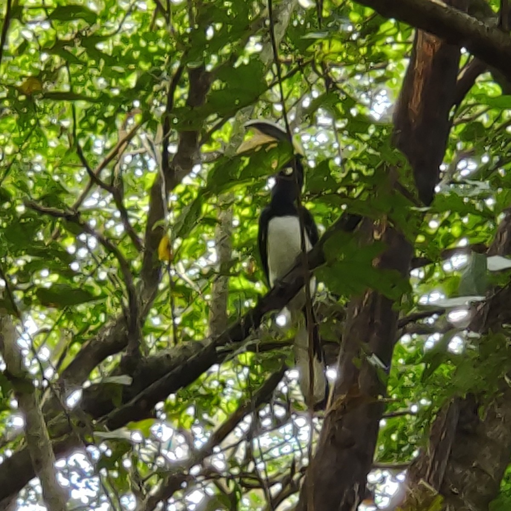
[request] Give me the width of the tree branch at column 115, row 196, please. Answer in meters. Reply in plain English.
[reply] Edge to edge, the tree branch at column 115, row 196 spans 0.02 meters.
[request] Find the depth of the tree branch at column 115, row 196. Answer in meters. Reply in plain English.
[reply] The camera is separated from the tree branch at column 115, row 196 by 2.72 meters.
